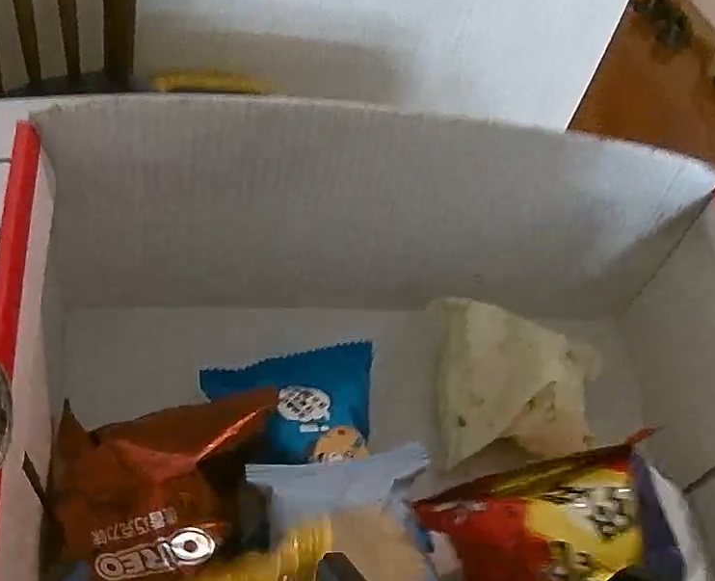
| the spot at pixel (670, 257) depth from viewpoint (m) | 0.321 |
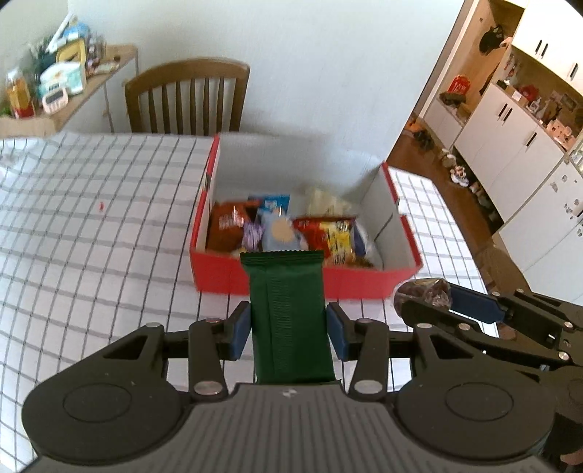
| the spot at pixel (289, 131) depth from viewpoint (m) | 1.241 |
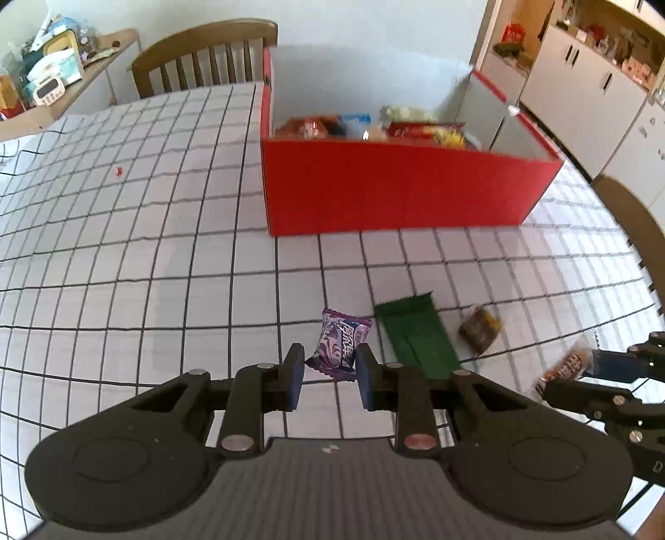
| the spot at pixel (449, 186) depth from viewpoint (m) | 0.238 |
